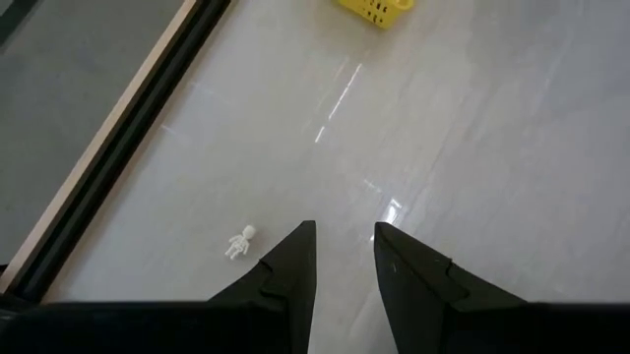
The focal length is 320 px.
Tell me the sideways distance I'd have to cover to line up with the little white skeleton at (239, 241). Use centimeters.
left: 8.4

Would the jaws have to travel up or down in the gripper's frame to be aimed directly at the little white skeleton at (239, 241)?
down

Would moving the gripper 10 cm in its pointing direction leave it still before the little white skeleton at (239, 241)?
yes

